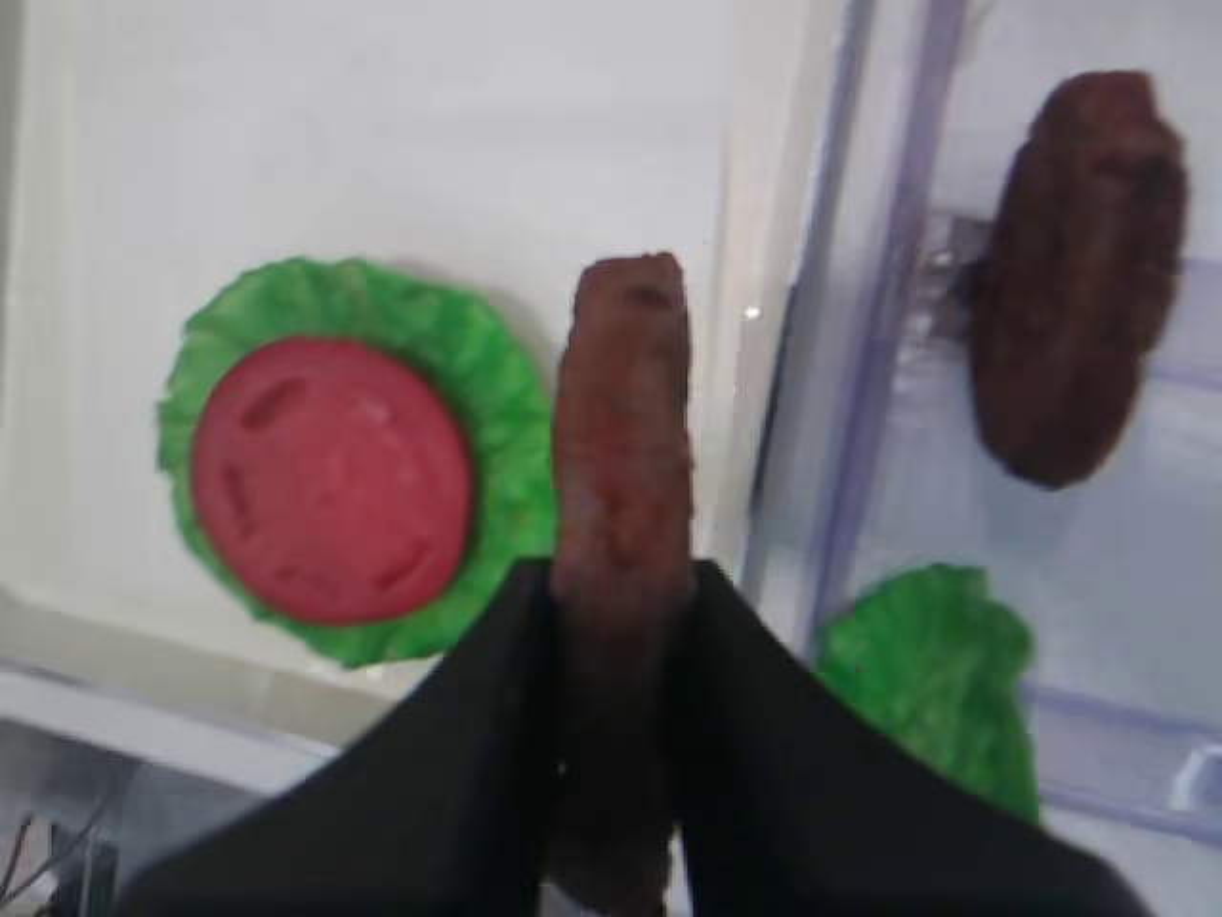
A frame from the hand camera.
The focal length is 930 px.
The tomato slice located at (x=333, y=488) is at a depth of 0.256 metres.
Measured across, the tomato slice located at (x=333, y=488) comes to 0.080 metres.
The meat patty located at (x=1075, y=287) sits 0.166 metres from the camera.
